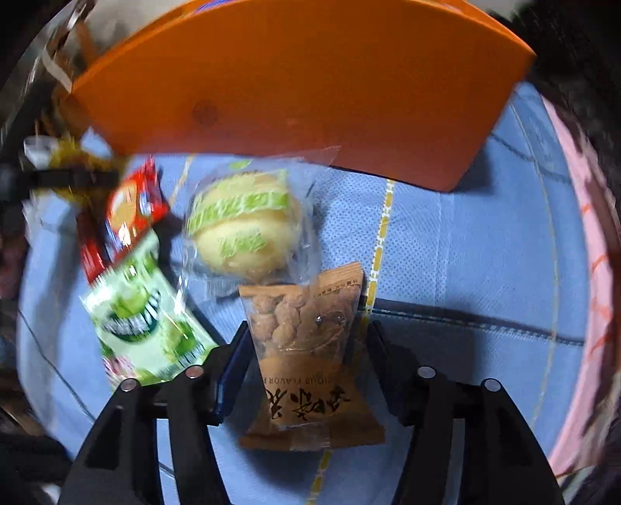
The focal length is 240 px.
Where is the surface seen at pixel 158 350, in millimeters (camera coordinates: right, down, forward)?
(-95, 53, 120)

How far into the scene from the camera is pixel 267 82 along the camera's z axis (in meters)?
0.09

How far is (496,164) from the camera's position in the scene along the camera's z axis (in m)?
0.14

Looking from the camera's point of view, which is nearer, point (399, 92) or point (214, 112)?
point (399, 92)

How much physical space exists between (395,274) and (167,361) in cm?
14.5

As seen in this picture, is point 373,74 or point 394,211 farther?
point 394,211

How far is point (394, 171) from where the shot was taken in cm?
13.9

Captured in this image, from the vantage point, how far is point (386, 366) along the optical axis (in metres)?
0.08

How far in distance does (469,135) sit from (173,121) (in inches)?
7.52

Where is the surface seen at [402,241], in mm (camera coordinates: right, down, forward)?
(53, -14, 132)

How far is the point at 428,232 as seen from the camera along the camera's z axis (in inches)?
5.20

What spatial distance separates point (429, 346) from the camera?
0.12 meters

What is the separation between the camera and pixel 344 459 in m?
0.10

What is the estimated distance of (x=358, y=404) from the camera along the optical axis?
0.305 feet

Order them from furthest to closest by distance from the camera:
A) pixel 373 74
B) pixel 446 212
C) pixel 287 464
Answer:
pixel 446 212
pixel 287 464
pixel 373 74

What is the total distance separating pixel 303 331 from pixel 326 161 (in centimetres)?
10.5

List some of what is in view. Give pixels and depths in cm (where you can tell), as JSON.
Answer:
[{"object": "clear-wrapped bun", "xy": [245, 229]}, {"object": "pink cloth", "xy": [599, 285]}, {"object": "brown peanut pack", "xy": [307, 350], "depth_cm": 9.8}, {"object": "orange box", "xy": [311, 78], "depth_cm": 8.8}, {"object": "green pack", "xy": [144, 319]}, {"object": "red pack", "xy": [128, 218]}]

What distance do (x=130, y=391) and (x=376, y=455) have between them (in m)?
0.13
